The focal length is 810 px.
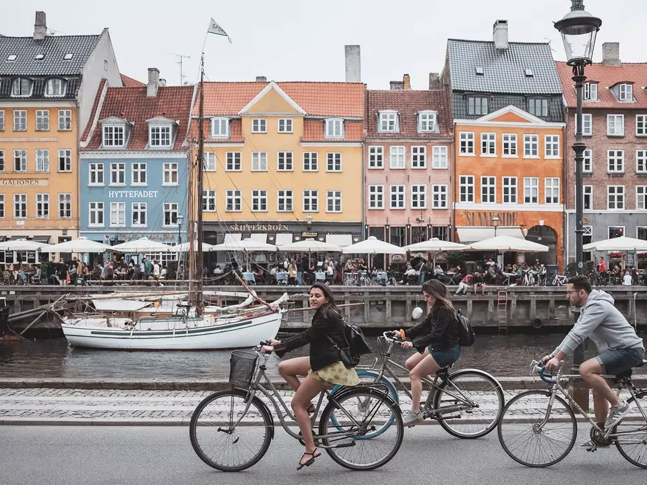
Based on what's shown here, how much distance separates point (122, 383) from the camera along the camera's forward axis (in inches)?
476

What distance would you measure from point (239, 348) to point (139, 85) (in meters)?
40.5

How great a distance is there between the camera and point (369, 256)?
44286 mm

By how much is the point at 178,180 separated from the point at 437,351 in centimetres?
4035

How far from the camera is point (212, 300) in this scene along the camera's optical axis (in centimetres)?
3225

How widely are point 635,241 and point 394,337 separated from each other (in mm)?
27814

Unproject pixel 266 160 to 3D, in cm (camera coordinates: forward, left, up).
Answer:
(4741, 332, 478)

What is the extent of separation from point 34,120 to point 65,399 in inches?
1598

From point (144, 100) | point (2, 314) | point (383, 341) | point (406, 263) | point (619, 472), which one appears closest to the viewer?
point (619, 472)

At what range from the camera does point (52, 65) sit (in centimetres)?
4875

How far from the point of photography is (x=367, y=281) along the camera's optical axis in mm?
33927

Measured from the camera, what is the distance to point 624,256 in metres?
43.1

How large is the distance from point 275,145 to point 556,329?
871 inches

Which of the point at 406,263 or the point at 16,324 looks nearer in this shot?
the point at 16,324

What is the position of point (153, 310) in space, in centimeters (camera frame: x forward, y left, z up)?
(2823, 588, -237)

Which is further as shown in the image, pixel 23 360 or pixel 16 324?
pixel 16 324

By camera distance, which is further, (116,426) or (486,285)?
(486,285)

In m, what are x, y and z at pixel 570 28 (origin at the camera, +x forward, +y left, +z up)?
(10.21, -3.14, 2.72)

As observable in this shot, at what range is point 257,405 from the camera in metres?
7.44

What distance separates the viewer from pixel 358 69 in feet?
170

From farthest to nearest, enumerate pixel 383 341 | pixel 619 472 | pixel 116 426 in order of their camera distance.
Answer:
pixel 383 341, pixel 116 426, pixel 619 472

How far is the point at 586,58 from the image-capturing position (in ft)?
34.2

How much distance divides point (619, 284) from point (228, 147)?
23.8 m
